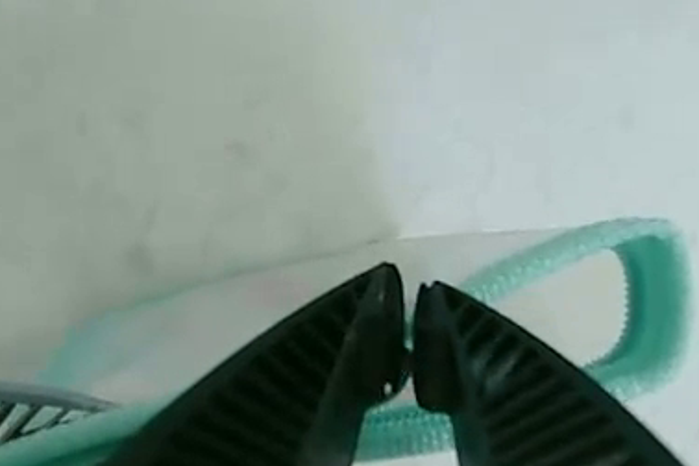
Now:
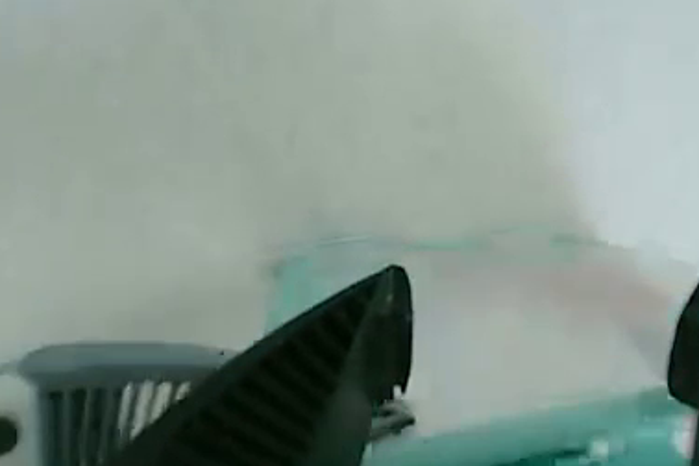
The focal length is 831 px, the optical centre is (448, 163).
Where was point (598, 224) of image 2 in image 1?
[391, 192]
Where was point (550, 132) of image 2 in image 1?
[331, 105]
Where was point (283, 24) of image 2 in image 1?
[28, 29]
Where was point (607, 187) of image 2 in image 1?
[397, 153]
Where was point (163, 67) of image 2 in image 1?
out of view
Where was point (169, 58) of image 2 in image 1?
out of view
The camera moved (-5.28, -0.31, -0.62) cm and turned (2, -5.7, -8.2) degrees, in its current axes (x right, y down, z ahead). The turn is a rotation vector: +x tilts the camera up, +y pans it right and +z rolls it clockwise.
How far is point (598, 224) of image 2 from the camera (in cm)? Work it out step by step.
In image 1: (391, 192)
Lens distortion: small
Corrected for the turn = (391, 192) rotated by (-2, 5.7, 8.2) degrees = (468, 218)
Parallax in x = 468 - 598 = -130 px
Pixels from centre = 468 - 448 = 20 px
Depth = (focal length * move right - pixels from centre * move ahead) / parallax = (831 * (-5.28) - 20 * (-0.62)) / (-130) = (-4387.68 - (-12.4)) / (-130) = -4375.28 / (-130) = 33.7 cm
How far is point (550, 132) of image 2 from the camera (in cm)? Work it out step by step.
In image 1: (331, 105)
Lens distortion: small
Corrected for the turn = (331, 105) rotated by (-2, 5.7, 8.2) degrees = (422, 124)
Parallax in x = 422 - 550 = -128 px
Pixels from centre = 422 - 448 = -26 px
Depth = (focal length * move right - pixels from centre * move ahead) / parallax = (831 * (-5.28) - (-26) * (-0.62)) / (-128) = (-4387.68 - 16.12) / (-128) = -4403.8 / (-128) = 34.4 cm
